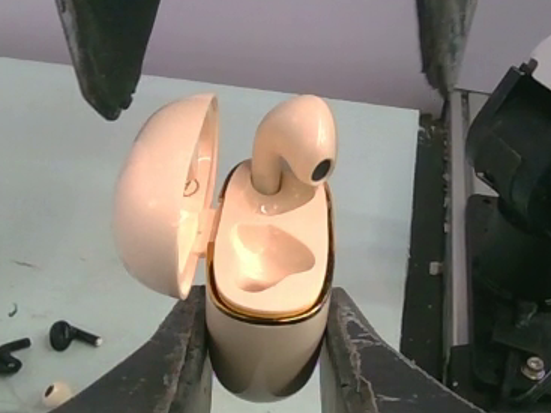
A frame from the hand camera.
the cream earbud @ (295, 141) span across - 16 millimetres.
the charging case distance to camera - 121 millimetres.
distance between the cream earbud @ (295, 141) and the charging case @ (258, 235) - 20 millimetres.
